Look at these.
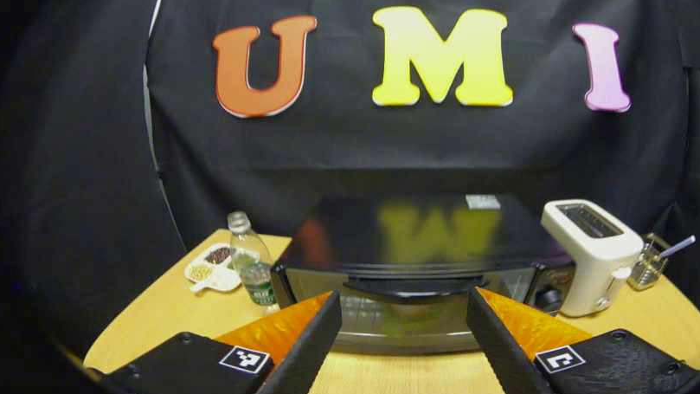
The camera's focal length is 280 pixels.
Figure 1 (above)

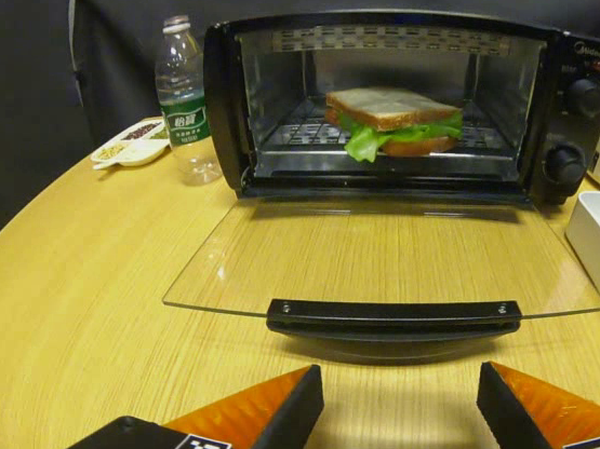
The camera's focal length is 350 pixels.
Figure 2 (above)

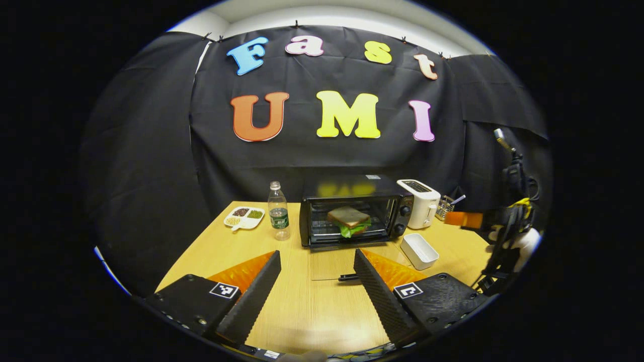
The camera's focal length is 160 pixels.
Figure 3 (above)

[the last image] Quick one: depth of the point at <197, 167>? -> 686 mm.
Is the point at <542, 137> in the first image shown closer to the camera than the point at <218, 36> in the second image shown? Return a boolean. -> False
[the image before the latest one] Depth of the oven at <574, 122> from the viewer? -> 200 mm.
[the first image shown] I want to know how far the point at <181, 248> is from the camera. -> 797 mm.
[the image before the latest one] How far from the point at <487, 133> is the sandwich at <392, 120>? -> 123 mm.
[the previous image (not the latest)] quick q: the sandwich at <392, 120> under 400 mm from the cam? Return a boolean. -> True
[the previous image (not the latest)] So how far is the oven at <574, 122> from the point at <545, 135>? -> 30 mm.
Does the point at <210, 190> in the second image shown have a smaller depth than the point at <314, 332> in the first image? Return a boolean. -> False
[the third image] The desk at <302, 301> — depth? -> 265 mm.
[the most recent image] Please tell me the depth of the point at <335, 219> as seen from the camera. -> 488 mm.
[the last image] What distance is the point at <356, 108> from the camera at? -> 723 mm.
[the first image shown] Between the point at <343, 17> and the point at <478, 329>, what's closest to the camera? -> The point at <478, 329>.
